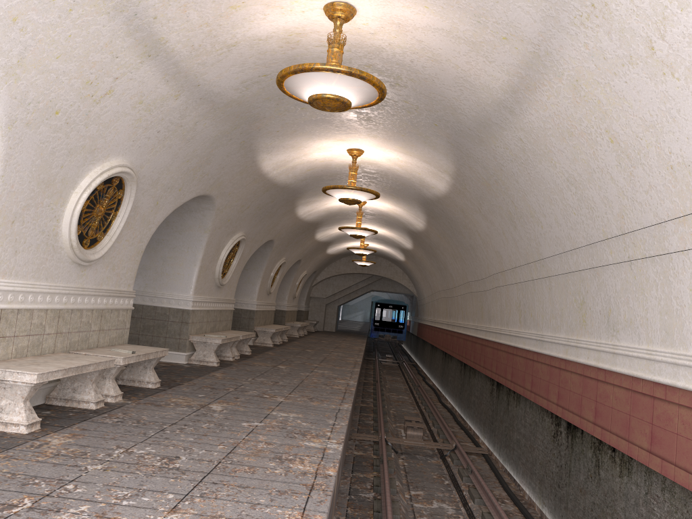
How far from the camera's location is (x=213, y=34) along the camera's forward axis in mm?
5636

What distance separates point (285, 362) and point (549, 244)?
7163 millimetres

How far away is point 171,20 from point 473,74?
2.87 metres

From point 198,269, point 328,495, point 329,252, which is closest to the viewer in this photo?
point 328,495

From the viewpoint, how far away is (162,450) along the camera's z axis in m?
4.85

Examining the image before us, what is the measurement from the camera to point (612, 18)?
12.6 feet

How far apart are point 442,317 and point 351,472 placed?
1140cm

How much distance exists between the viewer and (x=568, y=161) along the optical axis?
18.8 feet

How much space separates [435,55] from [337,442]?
3.92m

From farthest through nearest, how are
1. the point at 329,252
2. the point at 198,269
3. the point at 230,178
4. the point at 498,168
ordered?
the point at 329,252 > the point at 198,269 > the point at 230,178 > the point at 498,168

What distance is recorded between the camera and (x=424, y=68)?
6.35m

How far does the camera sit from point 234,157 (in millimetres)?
8985

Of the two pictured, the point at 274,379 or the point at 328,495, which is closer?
the point at 328,495

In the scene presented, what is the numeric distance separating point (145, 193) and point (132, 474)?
4.27m

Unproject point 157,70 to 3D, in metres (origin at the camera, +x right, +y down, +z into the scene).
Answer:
(-1.81, -1.81, 5.75)

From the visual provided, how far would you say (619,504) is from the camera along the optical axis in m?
5.44

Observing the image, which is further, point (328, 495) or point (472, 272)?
point (472, 272)

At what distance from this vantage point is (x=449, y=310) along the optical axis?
17.8 metres

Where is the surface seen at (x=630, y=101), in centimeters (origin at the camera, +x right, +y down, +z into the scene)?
(203, -112, 426)

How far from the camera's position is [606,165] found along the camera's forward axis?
5.09m

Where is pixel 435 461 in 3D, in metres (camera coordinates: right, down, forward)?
(1.53, 3.45, 10.21)

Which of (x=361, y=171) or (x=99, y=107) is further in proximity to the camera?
(x=361, y=171)

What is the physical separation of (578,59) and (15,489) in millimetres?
4790
